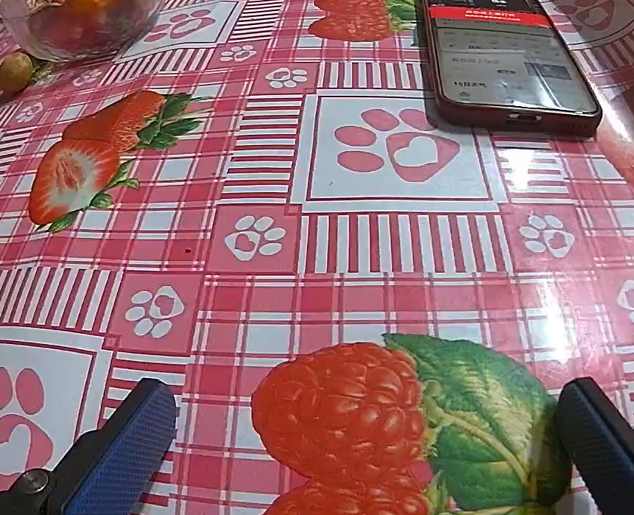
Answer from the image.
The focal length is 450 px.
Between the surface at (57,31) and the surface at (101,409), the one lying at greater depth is the surface at (57,31).
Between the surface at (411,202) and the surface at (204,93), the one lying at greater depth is the surface at (204,93).
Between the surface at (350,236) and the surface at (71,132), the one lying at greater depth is the surface at (71,132).
